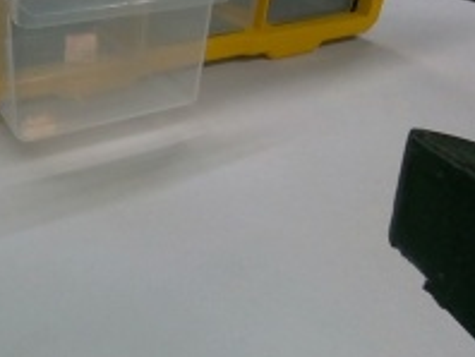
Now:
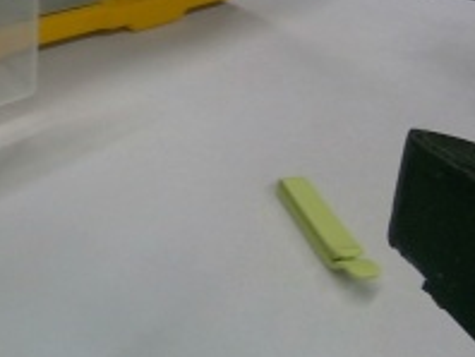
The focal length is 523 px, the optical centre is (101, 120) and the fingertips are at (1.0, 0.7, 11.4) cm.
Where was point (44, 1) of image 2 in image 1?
[212, 21]
